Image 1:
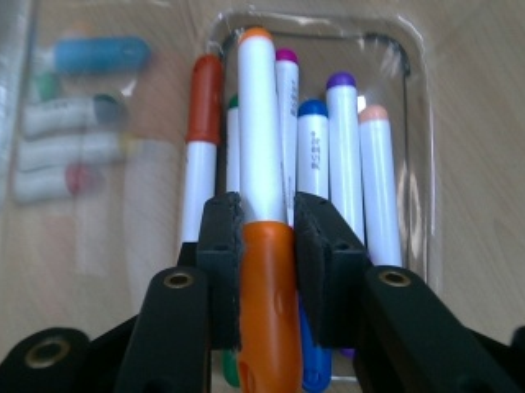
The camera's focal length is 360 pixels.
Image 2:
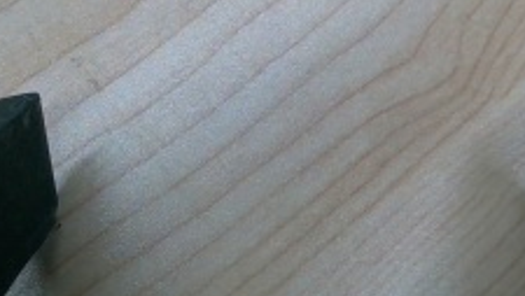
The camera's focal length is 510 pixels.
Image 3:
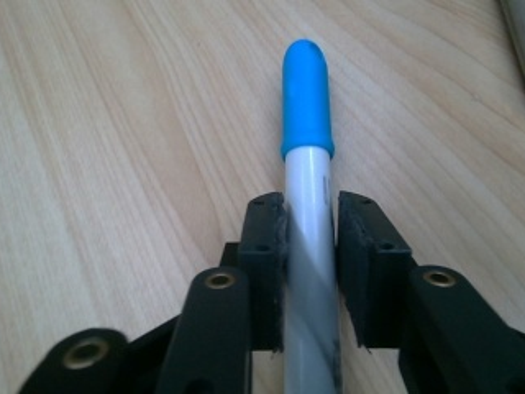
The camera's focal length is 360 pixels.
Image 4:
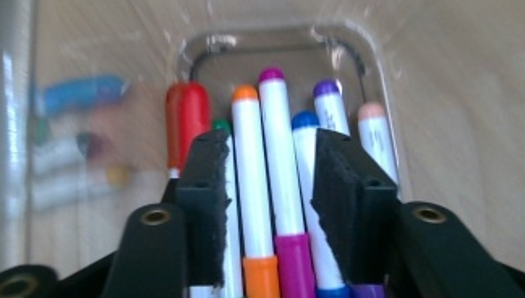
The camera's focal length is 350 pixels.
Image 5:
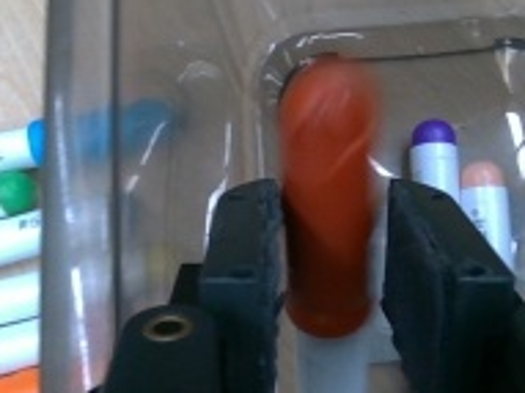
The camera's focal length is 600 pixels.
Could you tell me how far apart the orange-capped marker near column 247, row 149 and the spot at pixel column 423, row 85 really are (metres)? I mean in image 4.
About 0.119 m.
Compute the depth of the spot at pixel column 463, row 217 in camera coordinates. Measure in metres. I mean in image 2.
About 0.096 m.
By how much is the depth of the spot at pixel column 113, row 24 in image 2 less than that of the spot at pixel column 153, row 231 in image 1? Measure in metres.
0.069 m.
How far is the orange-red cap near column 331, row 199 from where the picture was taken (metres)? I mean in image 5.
About 0.102 m.
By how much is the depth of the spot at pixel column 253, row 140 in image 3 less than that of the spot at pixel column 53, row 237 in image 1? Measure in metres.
0.045 m.
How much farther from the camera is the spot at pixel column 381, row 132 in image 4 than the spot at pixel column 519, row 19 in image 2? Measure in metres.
0.079 m.
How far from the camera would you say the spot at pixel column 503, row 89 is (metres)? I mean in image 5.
About 0.211 m.
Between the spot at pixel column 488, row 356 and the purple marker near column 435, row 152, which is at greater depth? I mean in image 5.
The purple marker near column 435, row 152.
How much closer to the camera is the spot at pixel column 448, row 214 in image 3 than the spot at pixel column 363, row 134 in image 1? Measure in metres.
0.060 m.
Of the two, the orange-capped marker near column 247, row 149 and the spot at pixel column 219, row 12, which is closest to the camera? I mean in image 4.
The orange-capped marker near column 247, row 149.
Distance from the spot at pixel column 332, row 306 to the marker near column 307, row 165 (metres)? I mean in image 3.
About 0.036 m.
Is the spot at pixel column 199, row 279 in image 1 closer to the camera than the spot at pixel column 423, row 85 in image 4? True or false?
True.
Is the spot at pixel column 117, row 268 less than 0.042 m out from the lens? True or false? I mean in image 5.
False.
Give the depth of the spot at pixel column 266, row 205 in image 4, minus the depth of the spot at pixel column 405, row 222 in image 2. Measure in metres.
0.081 m.
